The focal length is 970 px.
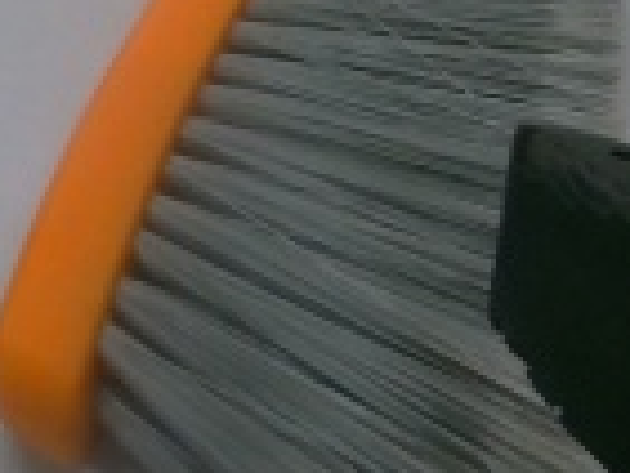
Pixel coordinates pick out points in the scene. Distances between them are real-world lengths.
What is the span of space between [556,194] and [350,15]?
3.89 inches

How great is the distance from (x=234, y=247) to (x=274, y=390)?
0.02 meters

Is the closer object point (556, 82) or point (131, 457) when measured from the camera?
point (131, 457)

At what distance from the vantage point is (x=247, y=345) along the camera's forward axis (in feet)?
0.47

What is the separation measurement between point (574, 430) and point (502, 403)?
0.092 ft

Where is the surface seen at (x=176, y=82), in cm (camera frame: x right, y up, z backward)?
(-2.3, 2.6, -16.1)

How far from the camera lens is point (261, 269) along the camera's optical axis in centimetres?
14.1

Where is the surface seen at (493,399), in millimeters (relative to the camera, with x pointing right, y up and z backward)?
(19, -18, -123)

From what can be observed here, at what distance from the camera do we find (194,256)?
0.15 meters

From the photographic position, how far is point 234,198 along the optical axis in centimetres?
15.2

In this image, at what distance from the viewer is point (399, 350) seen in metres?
0.13

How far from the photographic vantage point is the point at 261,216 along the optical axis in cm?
14.9

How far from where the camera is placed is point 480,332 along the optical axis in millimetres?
131

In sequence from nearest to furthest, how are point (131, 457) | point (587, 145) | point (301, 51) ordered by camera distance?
point (587, 145), point (131, 457), point (301, 51)

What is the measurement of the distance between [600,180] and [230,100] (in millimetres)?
87

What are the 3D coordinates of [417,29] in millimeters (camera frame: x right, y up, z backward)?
(18, 38, -182)

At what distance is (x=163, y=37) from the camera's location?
0.541 ft

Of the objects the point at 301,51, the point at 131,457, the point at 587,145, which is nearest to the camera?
the point at 587,145

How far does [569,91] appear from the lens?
0.18m

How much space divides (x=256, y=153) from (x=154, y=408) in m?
0.05

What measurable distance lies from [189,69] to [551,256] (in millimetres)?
86

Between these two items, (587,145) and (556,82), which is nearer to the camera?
(587,145)

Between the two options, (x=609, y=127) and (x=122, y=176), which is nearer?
(x=122, y=176)
